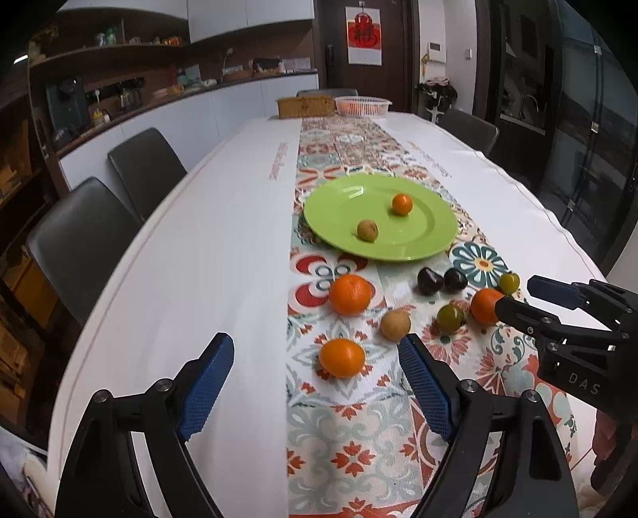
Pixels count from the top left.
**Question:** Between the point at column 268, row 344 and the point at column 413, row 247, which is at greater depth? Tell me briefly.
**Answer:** The point at column 413, row 247, I'd say.

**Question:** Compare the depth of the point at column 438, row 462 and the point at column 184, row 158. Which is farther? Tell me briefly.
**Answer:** The point at column 184, row 158 is the farther one.

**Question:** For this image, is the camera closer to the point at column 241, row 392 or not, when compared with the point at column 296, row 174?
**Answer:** Yes

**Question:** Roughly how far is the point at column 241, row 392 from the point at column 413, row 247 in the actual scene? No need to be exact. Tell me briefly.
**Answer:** 240 millimetres

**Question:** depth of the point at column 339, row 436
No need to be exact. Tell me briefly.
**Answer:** Looks like 155 millimetres.

